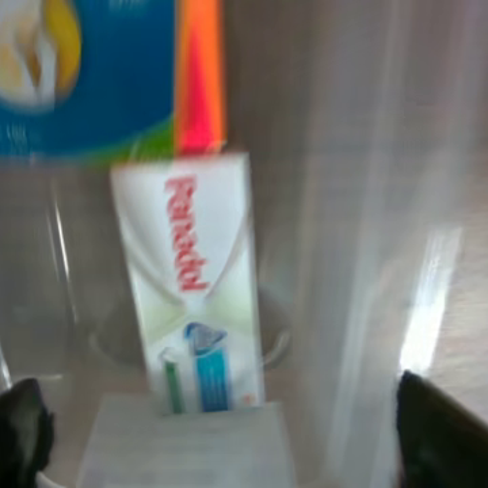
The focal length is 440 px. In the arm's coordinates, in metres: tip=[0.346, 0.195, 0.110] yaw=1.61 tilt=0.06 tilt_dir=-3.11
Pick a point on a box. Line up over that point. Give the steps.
Box: pixel (183, 208)
Where the gripper would land: (203, 249)
Gap right in the picture ≈ -0.007 m
Gap up in the picture ≈ 0.017 m
Picture right, in the arm's axes = (cos(yaw), sin(yaw)) = (cos(1.61), sin(1.61)) = (-0.039, 0.999)
Picture up, in the arm's axes = (-sin(yaw), cos(yaw)) = (-0.999, -0.039)
Move = gap right × picture right + gap up × picture up = -0.007 × (-0.039, 0.999) + 0.017 × (-0.999, -0.039) = (-0.017, -0.008) m
New position = tip + move = (0.346, 0.195) + (-0.017, -0.008) = (0.329, 0.187) m
Length of the move = √((-0.017)² + (-0.008)²) = 0.019 m
Lined up before the move (within 0.02 m)? 0.019 < 0.02, so yes
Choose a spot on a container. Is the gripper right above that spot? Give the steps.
Container: pixel (358, 75)
Where the gripper would land: (203, 249)
Gap right in the picture ≈ 0.064 m
Gap up in the picture ≈ 0.066 m
Picture right, in the arm's axes = (cos(yaw), sin(yaw)) = (cos(1.61), sin(1.61)) = (-0.039, 0.999)
Picture up, in the arm's axes = (-sin(yaw), cos(yaw)) = (-0.999, -0.039)
Move = gap right × picture right + gap up × picture up = 0.064 × (-0.039, 0.999) + 0.066 × (-0.999, -0.039) = (-0.068, 0.061) m
New position = tip + move = (0.346, 0.195) + (-0.068, 0.061) = (0.278, 0.256) m
Length of the move = √((-0.068)² + 0.061²) = 0.091 m
Lined up (within 0.02 m)? 0.091 ≥ 0.02, so no
